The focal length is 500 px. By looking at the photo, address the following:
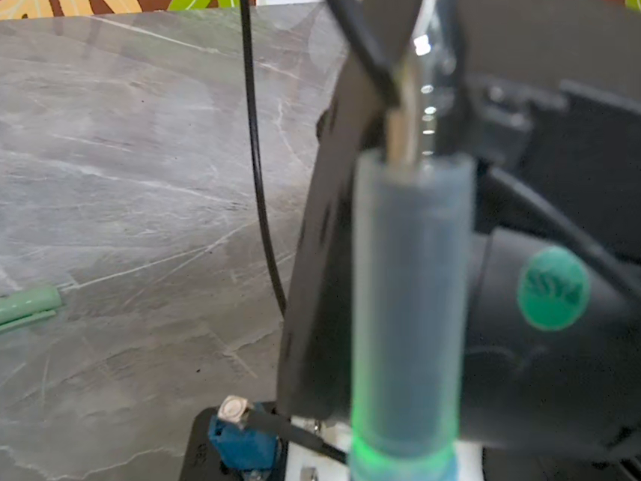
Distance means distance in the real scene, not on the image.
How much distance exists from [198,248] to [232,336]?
7.0cm

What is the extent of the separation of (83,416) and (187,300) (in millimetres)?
81

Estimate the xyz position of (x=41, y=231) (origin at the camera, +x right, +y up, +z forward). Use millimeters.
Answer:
(-164, 3, 329)

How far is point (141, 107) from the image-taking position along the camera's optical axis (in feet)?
1.43

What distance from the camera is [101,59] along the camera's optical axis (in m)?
0.47

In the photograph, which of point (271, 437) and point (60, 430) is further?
point (60, 430)

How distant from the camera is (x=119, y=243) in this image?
1.090 ft

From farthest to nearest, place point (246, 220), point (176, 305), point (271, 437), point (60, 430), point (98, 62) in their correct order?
point (98, 62) → point (246, 220) → point (176, 305) → point (60, 430) → point (271, 437)

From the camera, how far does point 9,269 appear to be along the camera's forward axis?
0.31 metres

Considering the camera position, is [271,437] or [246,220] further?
[246,220]

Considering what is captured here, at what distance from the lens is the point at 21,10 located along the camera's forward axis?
1.633ft

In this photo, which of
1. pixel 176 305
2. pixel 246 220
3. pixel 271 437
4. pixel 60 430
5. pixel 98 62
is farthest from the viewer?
pixel 98 62

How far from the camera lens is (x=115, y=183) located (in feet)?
1.21

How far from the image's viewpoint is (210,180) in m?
0.39

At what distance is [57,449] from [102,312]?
75 mm

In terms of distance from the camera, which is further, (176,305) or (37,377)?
(176,305)

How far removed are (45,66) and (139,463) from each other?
33.5 cm

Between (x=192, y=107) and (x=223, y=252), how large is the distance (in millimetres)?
161

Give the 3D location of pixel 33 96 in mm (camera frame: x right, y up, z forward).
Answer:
(-212, 99, 420)

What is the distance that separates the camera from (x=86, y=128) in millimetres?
405

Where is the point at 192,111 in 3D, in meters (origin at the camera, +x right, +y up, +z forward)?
(-0.103, 0.098, 0.445)

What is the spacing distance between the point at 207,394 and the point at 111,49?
342 millimetres

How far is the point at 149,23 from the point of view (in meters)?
0.54
